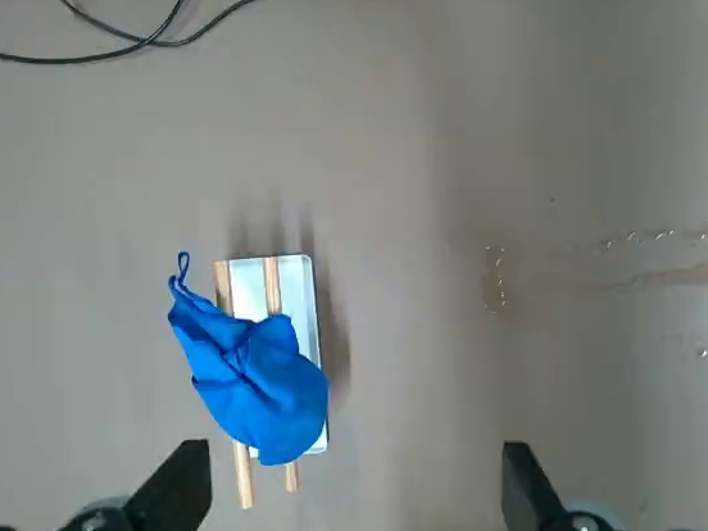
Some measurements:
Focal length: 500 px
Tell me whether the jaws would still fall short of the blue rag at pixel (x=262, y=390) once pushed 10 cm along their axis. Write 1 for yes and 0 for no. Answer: 1
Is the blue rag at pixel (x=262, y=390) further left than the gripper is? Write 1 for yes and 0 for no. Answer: 1
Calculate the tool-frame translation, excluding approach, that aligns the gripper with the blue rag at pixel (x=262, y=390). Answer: 10.8 cm to the left, 7.9 cm down
